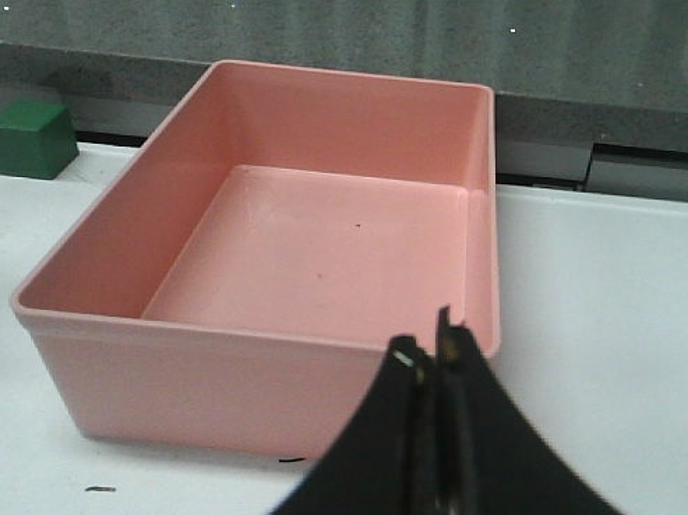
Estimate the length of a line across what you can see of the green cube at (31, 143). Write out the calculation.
True size ≈ 7.1 cm
Edge pixels: (21, 100), (40, 177)
Apparent size = √((40 - 21)² + (177 - 100)²) = 79 px
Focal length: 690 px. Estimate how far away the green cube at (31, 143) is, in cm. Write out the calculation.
Depth = focal length · true size / apparent size = 690 · 7.1 / 79 = 62.0 cm
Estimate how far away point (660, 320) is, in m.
0.51
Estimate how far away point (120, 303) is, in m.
0.43
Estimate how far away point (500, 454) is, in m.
0.08
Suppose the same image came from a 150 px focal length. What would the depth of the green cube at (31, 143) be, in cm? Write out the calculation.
Depth = focal length · true size / apparent size = 150 · 7.1 / 79 = 13.5 cm
